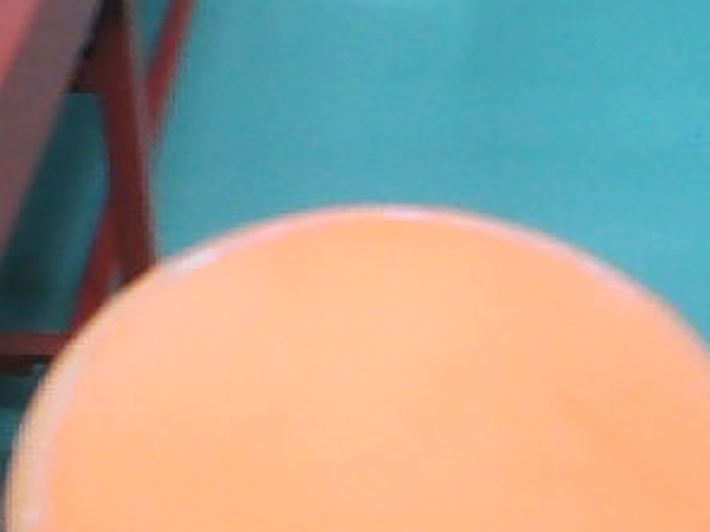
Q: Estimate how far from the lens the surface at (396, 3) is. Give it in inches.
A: 93.4 inches
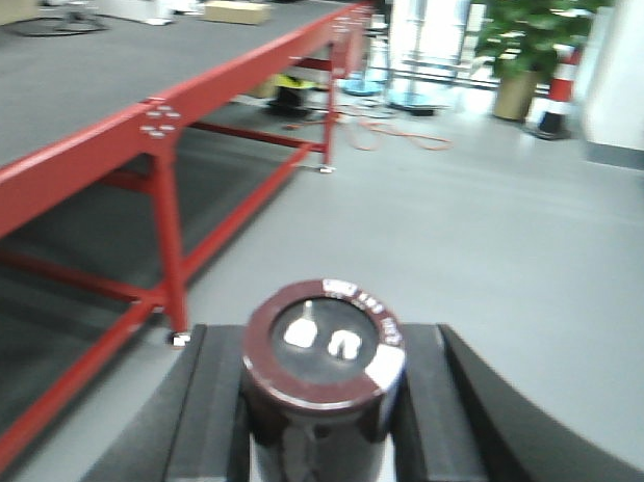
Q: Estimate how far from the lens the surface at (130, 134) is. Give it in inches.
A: 45.3 inches
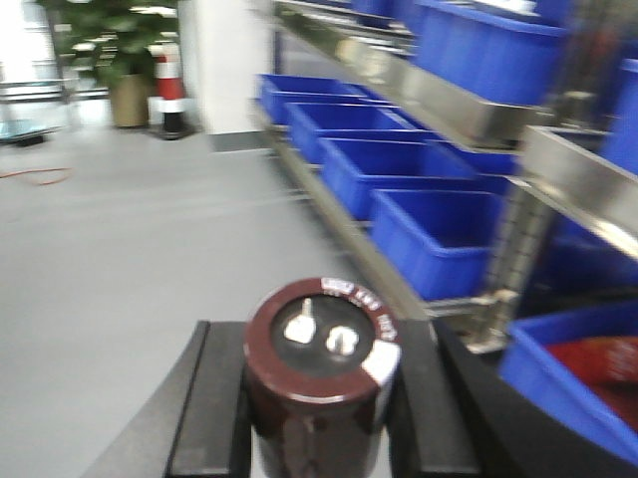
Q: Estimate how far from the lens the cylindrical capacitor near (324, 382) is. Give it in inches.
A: 3.8 inches
